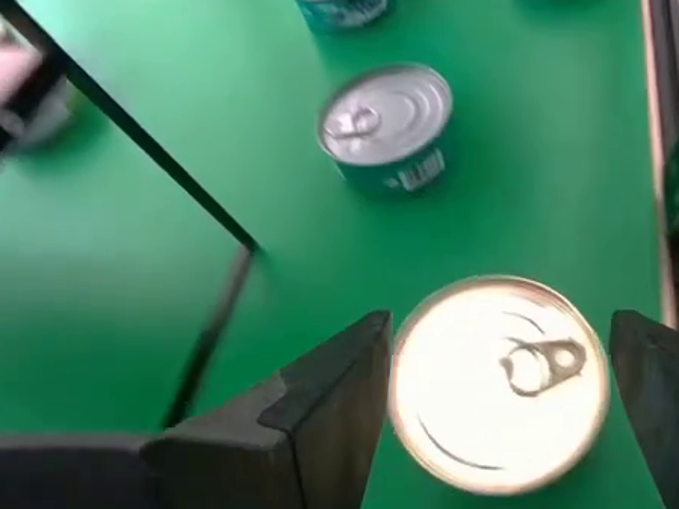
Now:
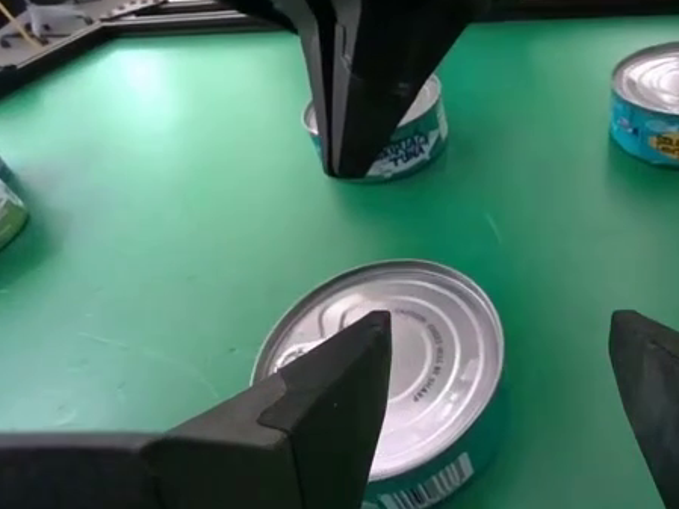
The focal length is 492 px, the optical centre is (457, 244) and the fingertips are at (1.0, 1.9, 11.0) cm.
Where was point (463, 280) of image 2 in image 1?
[427, 70]
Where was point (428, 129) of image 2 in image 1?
out of view
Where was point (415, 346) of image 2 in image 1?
[402, 106]
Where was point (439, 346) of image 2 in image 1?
[417, 106]
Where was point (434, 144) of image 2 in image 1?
out of view
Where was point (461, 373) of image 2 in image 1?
[431, 114]
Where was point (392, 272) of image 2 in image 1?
[381, 74]
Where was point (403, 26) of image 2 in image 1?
out of view
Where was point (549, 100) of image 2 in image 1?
out of view
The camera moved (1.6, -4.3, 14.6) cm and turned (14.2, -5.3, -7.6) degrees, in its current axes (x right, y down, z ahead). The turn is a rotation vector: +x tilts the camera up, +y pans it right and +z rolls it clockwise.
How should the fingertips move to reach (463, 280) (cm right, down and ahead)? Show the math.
In image 1: (427, 70)
Lens distortion: small
With the camera's turn undone = (427, 70) rotated by (-14.2, 5.3, 7.6) degrees = (487, 199)
Parallax in y = 199 - 280 = -81 px
Pixels from centre = 199 - 244 = -45 px
Depth = (focal length · move down - pixels from centre · move ahead) / parallax = (492 · (-4.3) - (-45) · 14.6) / (-81) = (-2115.6 - (-657)) / (-81) = -1458.6 / (-81) = 18.0 cm
Right of the camera = (x - centre x) · depth / focal length = (463 - 457) · 18.0 / 492 = 0.2 cm
Down from the camera = (y - centre y) · depth / focal length = (280 - 244) · 18.0 / 492 = 1.3 cm
From the fingertips = (right, down, depth) - fingertips = (0.2, 1.3, 18.0) - (1.0, 1.9, 11.0) = (-0.8, -0.6, 7.0) cm
Between the fingers? no
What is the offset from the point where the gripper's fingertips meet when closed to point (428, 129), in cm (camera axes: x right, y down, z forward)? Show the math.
In image 1: out of view, so can't triangulate
Estimated depth ≈ 28.3 cm
Right of the camera = (x - centre x) · depth / focal length = (428 - 457) · 28.3 / 492 = -1.7 cm
Down from the camera = (y - centre y) · depth / focal length = (129 - 244) · 28.3 / 492 = -6.6 cm
From the fingertips = (right, down, depth) - fingertips = (-1.7, -6.6, 28.3) - (1.0, 1.9, 11.0) = (-2.7, -8.5, 17.3) cm
Between the fingers? no
